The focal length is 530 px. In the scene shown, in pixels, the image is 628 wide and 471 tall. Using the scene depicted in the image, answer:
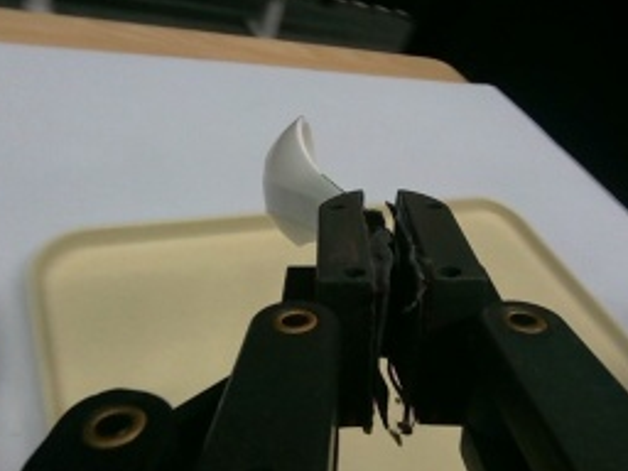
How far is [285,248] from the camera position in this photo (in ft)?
1.163

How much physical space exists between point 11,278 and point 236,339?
0.394ft

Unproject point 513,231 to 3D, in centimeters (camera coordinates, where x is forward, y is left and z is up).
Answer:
(45.8, -17.4, 0.3)

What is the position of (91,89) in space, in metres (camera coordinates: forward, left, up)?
(0.411, 0.171, 0.113)

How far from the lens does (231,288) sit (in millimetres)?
317

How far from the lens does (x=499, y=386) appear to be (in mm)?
65

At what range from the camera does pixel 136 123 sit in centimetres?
40.0

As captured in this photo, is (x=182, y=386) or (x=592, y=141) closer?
(x=182, y=386)

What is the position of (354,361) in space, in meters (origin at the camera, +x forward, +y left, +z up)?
(0.079, -0.006, -0.019)

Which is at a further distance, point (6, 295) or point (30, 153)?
point (30, 153)

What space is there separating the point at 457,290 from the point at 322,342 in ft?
0.074

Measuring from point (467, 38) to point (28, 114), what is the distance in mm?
1260

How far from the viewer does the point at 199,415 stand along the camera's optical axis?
66 mm

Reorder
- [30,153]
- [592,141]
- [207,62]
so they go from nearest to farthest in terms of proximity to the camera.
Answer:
[30,153] < [207,62] < [592,141]

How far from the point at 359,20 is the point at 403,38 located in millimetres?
228

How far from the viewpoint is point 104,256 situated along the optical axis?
30.4 centimetres

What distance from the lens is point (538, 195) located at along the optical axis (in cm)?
52.7

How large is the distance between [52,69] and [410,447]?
1.225 ft

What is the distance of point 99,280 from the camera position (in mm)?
291

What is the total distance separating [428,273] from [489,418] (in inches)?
0.86

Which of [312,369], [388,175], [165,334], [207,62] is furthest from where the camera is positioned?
[207,62]

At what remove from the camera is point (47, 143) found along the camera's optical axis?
35.4 cm
